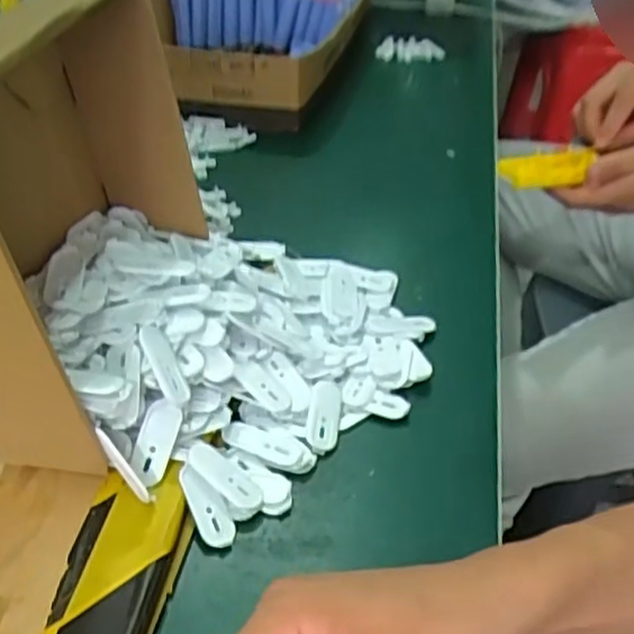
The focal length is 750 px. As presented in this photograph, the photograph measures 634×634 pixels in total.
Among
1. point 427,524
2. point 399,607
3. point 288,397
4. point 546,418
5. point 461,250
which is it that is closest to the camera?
point 399,607

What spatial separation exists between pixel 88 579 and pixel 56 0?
0.303 metres

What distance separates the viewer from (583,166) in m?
0.752

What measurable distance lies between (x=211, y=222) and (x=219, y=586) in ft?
1.098

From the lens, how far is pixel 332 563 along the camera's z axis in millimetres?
377

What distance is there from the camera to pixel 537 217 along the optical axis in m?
1.001

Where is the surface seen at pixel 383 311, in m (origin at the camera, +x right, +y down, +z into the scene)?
(0.046, -0.003, 0.533)

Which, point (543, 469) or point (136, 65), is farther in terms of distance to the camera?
point (543, 469)

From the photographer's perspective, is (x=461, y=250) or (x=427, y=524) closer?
(x=427, y=524)

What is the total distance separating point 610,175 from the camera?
2.430ft

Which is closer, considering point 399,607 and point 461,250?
point 399,607

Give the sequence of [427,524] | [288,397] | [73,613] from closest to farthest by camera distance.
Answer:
1. [73,613]
2. [427,524]
3. [288,397]

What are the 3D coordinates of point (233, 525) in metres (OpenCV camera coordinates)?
(-0.044, 0.110, 0.385)

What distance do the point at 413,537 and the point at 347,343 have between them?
0.145 metres

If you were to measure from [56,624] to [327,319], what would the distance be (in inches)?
10.35

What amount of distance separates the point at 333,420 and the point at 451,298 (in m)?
0.163

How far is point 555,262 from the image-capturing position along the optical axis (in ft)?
3.251

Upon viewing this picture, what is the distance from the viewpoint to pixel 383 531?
0.393m

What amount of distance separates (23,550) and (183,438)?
10.1 cm

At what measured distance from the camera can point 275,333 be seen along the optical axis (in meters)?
0.475

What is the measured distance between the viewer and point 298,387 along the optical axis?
18.02 inches

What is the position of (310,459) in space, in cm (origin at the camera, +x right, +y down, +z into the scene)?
(-0.4, 8.1, 42.0)

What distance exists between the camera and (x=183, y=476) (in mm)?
390
